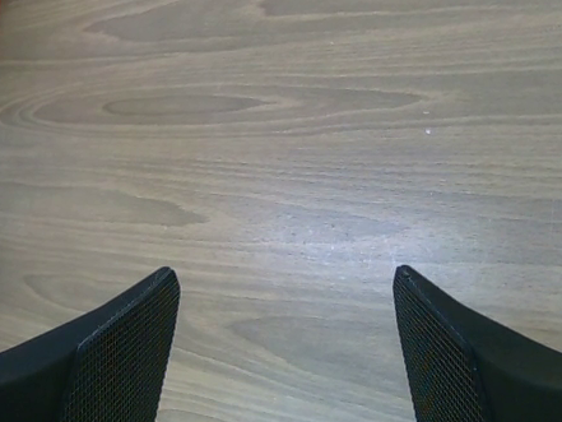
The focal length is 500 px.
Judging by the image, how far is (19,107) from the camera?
0.475m

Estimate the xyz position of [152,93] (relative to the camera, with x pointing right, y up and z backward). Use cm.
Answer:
(-9.7, 8.9, -38.3)

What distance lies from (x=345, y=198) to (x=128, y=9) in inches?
10.47

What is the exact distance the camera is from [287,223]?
30.0cm

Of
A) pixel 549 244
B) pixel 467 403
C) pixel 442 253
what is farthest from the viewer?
pixel 442 253

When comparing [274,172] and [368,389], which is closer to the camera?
[368,389]

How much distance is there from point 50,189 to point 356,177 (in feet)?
0.911

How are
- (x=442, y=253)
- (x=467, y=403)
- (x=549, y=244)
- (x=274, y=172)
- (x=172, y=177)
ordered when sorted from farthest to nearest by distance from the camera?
(x=172, y=177)
(x=274, y=172)
(x=442, y=253)
(x=549, y=244)
(x=467, y=403)

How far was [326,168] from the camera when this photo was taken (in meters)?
0.292

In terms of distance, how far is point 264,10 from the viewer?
341 mm

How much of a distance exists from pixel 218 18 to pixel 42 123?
7.81 inches

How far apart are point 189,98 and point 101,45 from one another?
12.4 centimetres

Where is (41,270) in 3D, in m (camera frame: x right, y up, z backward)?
(-0.194, -0.049, -0.413)

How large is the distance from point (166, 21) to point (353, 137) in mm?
197

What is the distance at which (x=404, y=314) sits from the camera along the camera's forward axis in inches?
5.22

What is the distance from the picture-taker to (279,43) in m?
0.328

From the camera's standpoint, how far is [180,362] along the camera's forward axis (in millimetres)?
322

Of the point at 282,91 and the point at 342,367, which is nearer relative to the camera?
the point at 342,367

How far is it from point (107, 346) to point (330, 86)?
23.7cm

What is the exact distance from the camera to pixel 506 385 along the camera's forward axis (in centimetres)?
6.6

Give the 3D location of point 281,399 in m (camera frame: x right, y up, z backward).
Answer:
(0.000, -0.106, -0.280)

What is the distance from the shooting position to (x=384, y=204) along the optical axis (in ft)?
0.885
